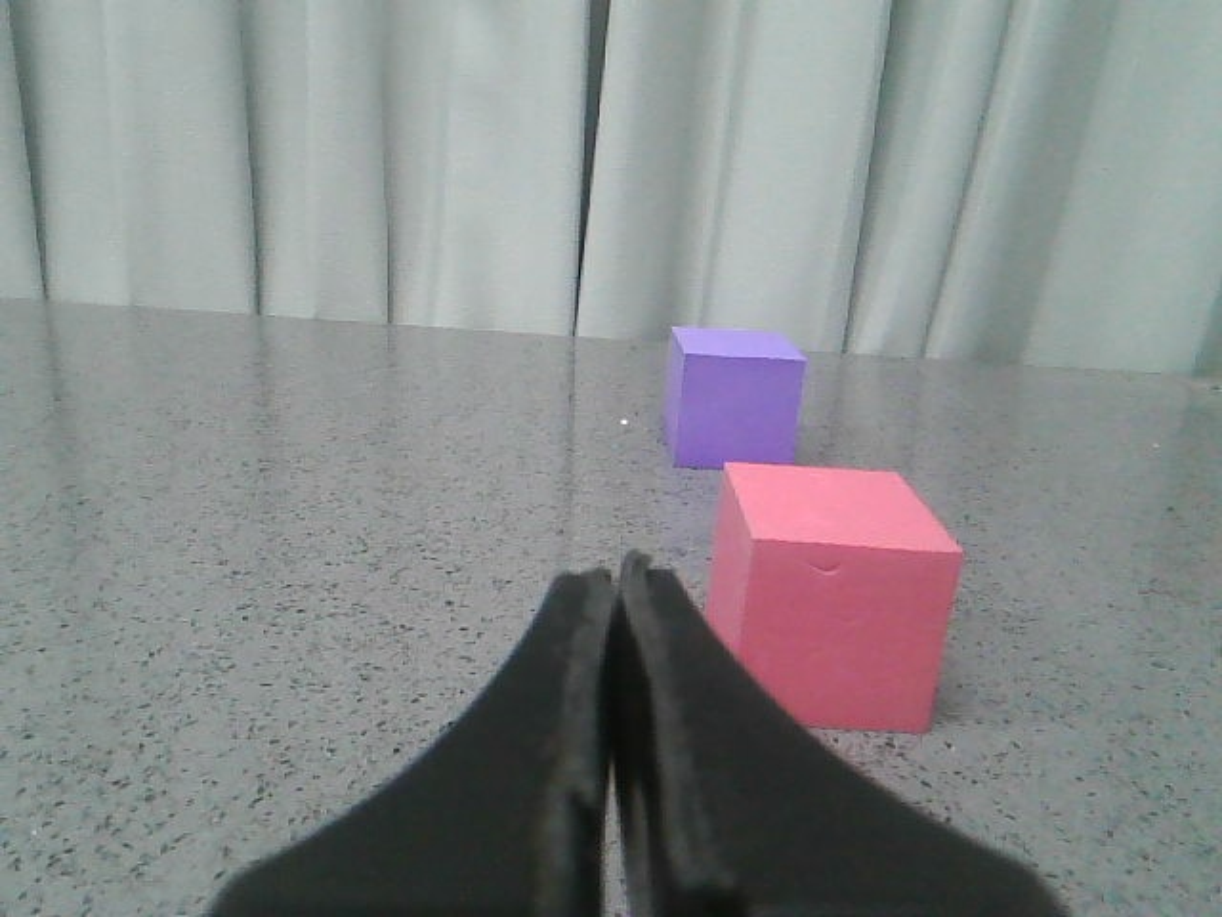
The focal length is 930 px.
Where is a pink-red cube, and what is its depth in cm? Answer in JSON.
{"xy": [833, 583], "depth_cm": 26.3}
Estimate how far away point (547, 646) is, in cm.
9.7
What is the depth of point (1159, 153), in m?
0.703
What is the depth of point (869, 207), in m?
0.715
